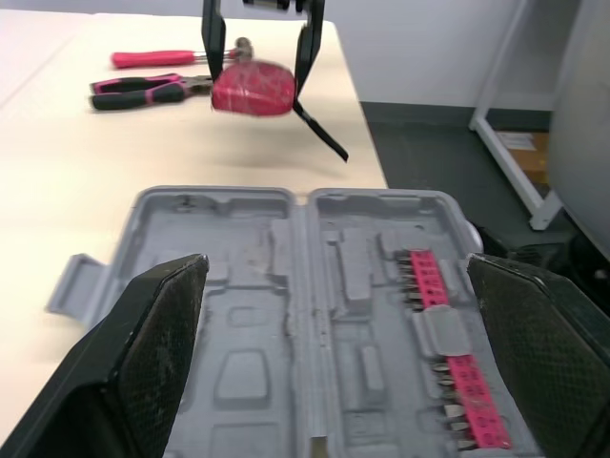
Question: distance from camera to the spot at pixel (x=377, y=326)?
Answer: 232 millimeters.

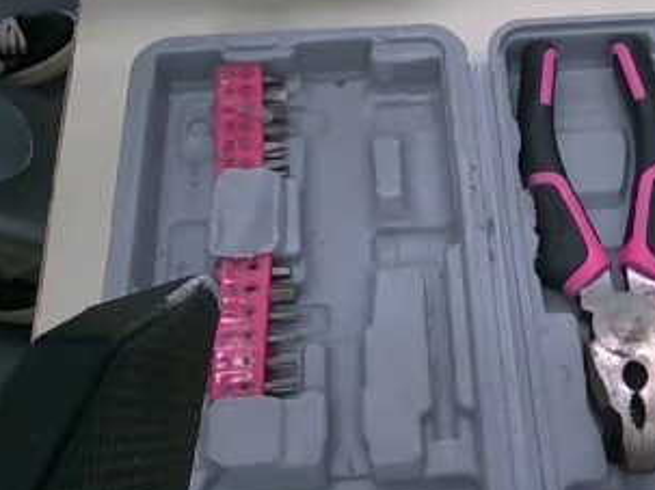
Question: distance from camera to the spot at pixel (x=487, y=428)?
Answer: 239 millimeters.

